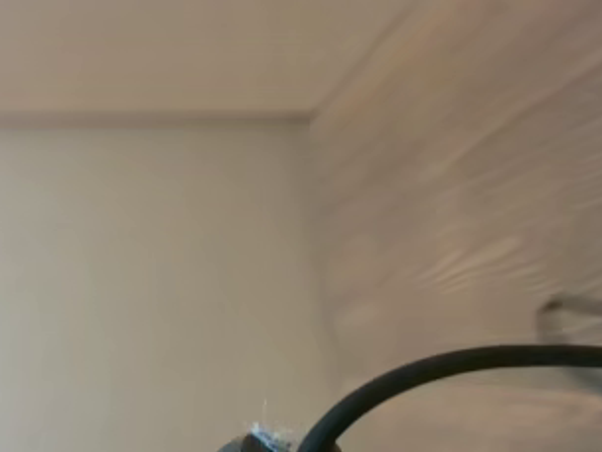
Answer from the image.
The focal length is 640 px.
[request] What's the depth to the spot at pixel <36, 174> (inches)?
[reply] Around 33.4 in
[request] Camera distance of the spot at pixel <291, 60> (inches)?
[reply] Around 29.0 in
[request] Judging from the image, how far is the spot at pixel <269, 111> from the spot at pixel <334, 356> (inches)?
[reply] Around 14.1 in
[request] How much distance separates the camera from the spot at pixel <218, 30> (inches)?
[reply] Around 26.0 in
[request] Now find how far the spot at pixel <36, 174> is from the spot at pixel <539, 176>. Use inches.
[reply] Around 25.5 in
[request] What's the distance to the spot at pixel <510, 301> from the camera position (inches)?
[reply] Around 20.3 in
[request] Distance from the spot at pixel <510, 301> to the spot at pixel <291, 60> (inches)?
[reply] Around 15.0 in
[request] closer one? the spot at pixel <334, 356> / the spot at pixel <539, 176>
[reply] The spot at pixel <539, 176>
